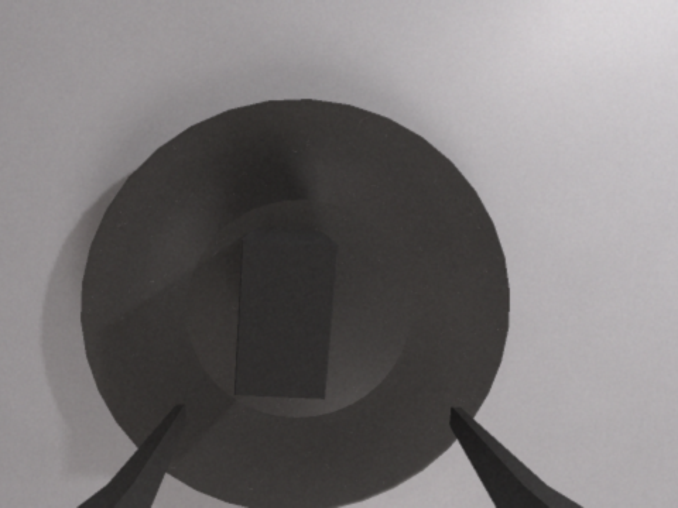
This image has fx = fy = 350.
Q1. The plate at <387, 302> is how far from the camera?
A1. 9.5 in

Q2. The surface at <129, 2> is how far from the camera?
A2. 7.7 in

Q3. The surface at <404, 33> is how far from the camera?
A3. 8.8 in

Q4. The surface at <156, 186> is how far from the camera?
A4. 7.6 in

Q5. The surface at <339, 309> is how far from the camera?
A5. 9.4 in

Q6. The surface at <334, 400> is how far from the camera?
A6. 9.7 in

